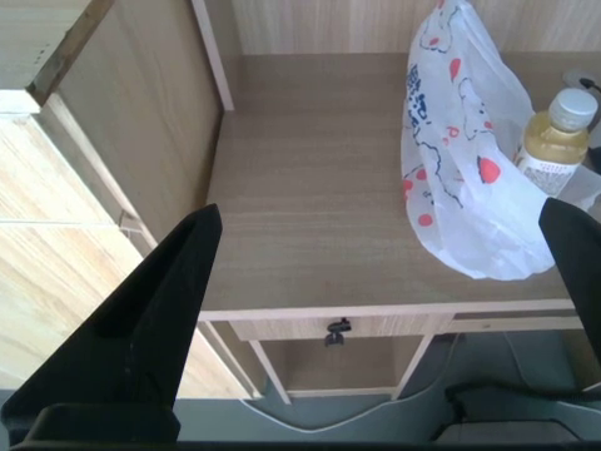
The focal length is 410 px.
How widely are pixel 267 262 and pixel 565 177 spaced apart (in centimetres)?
33.2

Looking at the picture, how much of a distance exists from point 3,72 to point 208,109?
0.32 m

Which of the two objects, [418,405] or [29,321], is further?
[418,405]

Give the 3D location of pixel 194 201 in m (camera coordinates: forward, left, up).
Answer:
(0.569, 0.138, 0.031)

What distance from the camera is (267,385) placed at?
3.584 feet

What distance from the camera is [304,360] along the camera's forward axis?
100.7 centimetres

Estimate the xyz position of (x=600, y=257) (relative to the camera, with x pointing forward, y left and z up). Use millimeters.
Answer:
(95, -71, -8)

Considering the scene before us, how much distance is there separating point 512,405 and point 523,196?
33.56 inches

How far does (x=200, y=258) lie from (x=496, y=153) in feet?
1.14

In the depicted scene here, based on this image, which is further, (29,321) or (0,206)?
(29,321)

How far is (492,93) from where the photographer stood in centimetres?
55.7

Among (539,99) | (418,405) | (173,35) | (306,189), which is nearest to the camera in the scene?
(173,35)

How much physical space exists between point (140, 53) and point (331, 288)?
30.1cm

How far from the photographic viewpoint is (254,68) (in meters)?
0.70

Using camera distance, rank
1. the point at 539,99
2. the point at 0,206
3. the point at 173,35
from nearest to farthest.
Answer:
1. the point at 0,206
2. the point at 173,35
3. the point at 539,99

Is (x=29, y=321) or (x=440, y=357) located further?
(x=440, y=357)

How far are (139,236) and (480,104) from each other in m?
0.37

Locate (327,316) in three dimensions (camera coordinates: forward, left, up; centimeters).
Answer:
(46.6, -2.9, -10.1)

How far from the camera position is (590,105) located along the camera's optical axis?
365 mm

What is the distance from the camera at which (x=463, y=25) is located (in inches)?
18.52

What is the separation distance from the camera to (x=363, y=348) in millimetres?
1014

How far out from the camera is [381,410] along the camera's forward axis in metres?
1.03

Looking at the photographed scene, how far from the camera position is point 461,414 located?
1012mm
